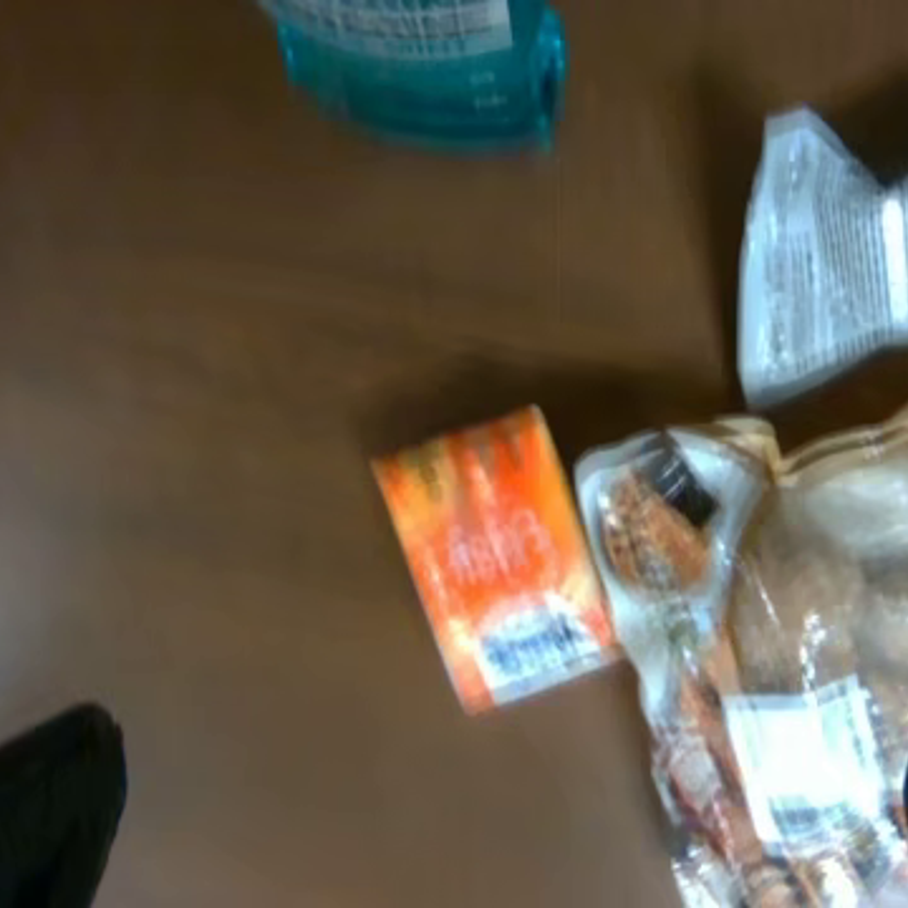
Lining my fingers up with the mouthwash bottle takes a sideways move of 0.8in to the left.
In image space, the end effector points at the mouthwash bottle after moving up.
